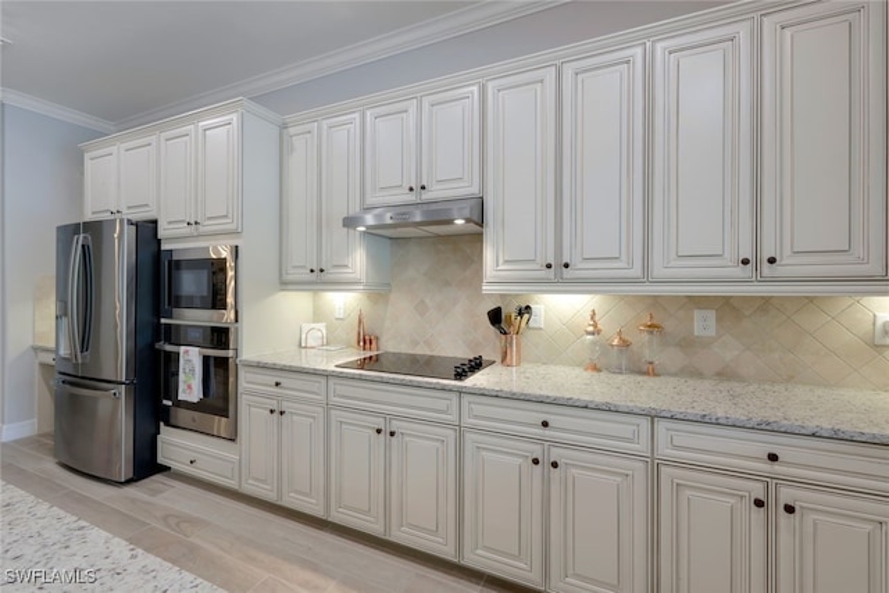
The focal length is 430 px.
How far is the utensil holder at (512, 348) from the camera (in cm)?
232.6
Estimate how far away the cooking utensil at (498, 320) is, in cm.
234.2
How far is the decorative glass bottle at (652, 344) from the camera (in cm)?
213.3
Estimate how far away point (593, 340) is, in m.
2.211
